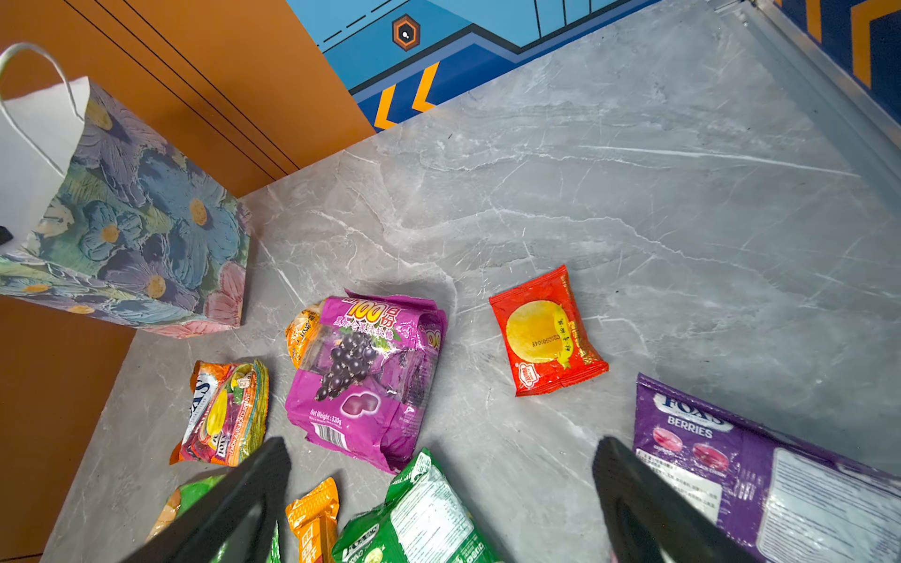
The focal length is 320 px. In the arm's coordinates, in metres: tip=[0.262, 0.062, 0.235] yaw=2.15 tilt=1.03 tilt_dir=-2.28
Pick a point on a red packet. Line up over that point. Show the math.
Red packet: pixel (555, 358)
Spot straight below the gripper: (550, 462)
Offset right in the image ≈ 0.018 m
Offset up in the image ≈ 0.078 m
Image right, in the arm's axes = (cos(yaw), sin(yaw)) = (cos(2.15), sin(2.15)) = (-0.547, 0.837)
Image up, in the arm's axes = (-sin(yaw), cos(yaw)) = (-0.837, -0.547)
Move = offset right × image right + offset up × image up = 0.018 × (-0.547, 0.837) + 0.078 × (-0.837, -0.547) = (-0.075, -0.028) m
Target = tip + move = (0.262, 0.062) + (-0.075, -0.028) = (0.187, 0.034) m
Distance to move = √((-0.075)² + (-0.028)²) = 0.080 m
Lined up before moving (within 0.02 m)? 0.080 ≥ 0.02, so no
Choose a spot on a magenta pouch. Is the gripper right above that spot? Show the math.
Magenta pouch: pixel (358, 395)
Spot straight below the gripper: (550, 462)
Offset right in the image ≈ -0.166 m
Offset up in the image ≈ 0.053 m
Image right, in the arm's axes = (cos(yaw), sin(yaw)) = (cos(2.15), sin(2.15)) = (-0.547, 0.837)
Image up, in the arm's axes = (-sin(yaw), cos(yaw)) = (-0.837, -0.547)
Move = offset right × image right + offset up × image up = -0.166 × (-0.547, 0.837) + 0.053 × (-0.837, -0.547) = (0.046, -0.168) m
Target = tip + move = (0.262, 0.062) + (0.046, -0.168) = (0.308, -0.106) m
Distance to move = √(0.046² + (-0.168)²) = 0.174 m
Lined up (within 0.02 m)? 0.174 ≥ 0.02, so no
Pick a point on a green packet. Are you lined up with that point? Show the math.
Green packet: pixel (417, 528)
Spot straight below the gripper: (550, 462)
Offset right in the image ≈ -0.111 m
Offset up in the image ≈ -0.047 m
Image right, in the arm's axes = (cos(yaw), sin(yaw)) = (cos(2.15), sin(2.15)) = (-0.547, 0.837)
Image up, in the arm's axes = (-sin(yaw), cos(yaw)) = (-0.837, -0.547)
Move = offset right × image right + offset up × image up = -0.111 × (-0.547, 0.837) + (-0.047) × (-0.837, -0.547) = (0.100, -0.067) m
Target = tip + move = (0.262, 0.062) + (0.100, -0.067) = (0.362, -0.005) m
Distance to move = √(0.100² + (-0.067)²) = 0.120 m
Lined up (within 0.02 m)? 0.120 ≥ 0.02, so no
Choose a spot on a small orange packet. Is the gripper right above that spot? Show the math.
Small orange packet: pixel (311, 513)
Spot straight below the gripper: (550, 462)
Offset right in the image ≈ -0.248 m
Offset up in the image ≈ -0.045 m
Image right, in the arm's axes = (cos(yaw), sin(yaw)) = (cos(2.15), sin(2.15)) = (-0.547, 0.837)
Image up, in the arm's axes = (-sin(yaw), cos(yaw)) = (-0.837, -0.547)
Move = offset right × image right + offset up × image up = -0.248 × (-0.547, 0.837) + (-0.045) × (-0.837, -0.547) = (0.173, -0.183) m
Target = tip + move = (0.262, 0.062) + (0.173, -0.183) = (0.435, -0.121) m
Distance to move = √(0.173² + (-0.183)²) = 0.252 m
Lined up (within 0.02 m)? 0.252 ≥ 0.02, so no
